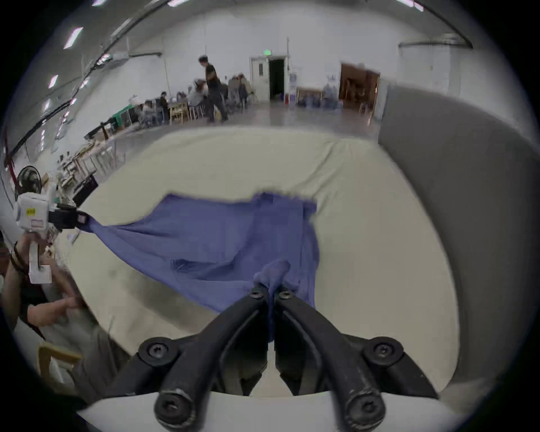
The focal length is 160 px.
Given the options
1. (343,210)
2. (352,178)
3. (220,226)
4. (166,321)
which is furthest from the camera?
(352,178)

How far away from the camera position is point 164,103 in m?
3.72

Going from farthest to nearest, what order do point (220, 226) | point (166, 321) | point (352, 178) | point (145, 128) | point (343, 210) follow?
point (145, 128) > point (352, 178) > point (343, 210) > point (220, 226) > point (166, 321)

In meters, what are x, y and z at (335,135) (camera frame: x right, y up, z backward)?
(0.462, 0.568, -0.976)

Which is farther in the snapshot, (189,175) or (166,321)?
(189,175)

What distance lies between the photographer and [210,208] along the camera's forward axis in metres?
0.46

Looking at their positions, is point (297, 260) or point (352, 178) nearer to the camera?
point (297, 260)

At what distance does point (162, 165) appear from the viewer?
75.3cm

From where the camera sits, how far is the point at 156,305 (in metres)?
0.27

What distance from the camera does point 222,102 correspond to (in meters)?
3.61

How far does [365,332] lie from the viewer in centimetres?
22.9

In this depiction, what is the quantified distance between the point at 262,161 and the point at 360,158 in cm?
52.1

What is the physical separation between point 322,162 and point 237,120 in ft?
11.49

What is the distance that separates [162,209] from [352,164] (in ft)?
2.71

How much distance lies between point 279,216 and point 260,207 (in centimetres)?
6.3

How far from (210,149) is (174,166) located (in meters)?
0.24

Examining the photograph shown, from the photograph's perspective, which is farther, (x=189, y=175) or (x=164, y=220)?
(x=189, y=175)

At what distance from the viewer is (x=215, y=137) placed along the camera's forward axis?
1.00 meters

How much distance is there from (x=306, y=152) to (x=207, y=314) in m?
0.78

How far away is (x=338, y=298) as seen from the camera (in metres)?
0.29

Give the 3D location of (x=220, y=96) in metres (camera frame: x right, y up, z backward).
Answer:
(-1.373, 3.304, -3.489)

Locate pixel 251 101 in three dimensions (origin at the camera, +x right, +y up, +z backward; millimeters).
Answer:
(-748, 4657, -5421)

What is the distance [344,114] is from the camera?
14.217ft
